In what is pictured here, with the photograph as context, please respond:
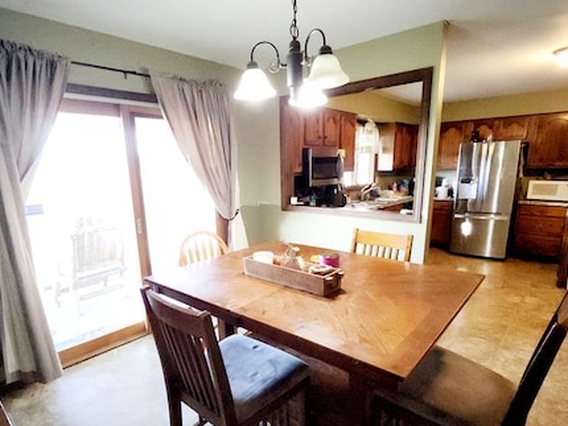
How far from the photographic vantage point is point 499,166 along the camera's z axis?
4846 millimetres

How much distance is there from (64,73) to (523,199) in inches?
226

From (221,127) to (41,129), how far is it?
1.44m

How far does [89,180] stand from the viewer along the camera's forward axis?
2.59 m

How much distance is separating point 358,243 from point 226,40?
6.07 ft

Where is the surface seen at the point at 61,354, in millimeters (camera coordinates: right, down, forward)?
(-1652, 1052, 2321)

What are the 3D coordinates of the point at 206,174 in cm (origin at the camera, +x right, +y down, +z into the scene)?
(-71, -32, 309)

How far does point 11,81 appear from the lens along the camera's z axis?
80.1 inches

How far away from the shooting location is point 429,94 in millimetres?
2572

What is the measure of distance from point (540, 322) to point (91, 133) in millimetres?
4072

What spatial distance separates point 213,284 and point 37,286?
51.3 inches

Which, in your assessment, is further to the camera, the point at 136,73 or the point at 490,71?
the point at 490,71

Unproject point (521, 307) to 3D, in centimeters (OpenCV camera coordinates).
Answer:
(230, 95, 333)

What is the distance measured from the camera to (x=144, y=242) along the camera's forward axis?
2.80 meters

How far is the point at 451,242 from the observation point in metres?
5.37

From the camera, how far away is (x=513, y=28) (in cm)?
274

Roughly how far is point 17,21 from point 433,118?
2.77 m

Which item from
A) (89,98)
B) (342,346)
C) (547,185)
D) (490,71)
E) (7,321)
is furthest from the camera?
(547,185)

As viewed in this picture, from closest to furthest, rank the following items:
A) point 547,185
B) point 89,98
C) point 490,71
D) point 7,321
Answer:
point 7,321, point 89,98, point 490,71, point 547,185

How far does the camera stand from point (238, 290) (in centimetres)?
161

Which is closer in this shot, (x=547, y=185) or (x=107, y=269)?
(x=107, y=269)

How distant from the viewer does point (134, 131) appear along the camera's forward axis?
2.70 metres

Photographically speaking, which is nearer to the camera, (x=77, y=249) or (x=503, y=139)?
(x=77, y=249)
